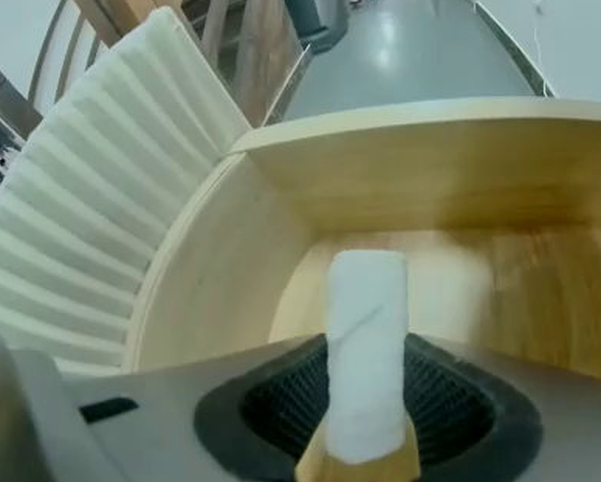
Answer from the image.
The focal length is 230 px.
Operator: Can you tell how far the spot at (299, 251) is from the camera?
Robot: around 7.6 inches
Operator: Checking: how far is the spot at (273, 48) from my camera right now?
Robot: around 41.4 inches
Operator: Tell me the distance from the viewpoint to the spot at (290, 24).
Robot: around 45.0 inches
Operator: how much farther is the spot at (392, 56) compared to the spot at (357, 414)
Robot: around 41.8 inches
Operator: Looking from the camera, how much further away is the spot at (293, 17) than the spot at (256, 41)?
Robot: around 10.3 inches
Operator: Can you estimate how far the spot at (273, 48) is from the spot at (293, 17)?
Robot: around 17.9 inches
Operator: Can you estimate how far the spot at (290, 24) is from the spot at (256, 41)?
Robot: around 18.1 inches
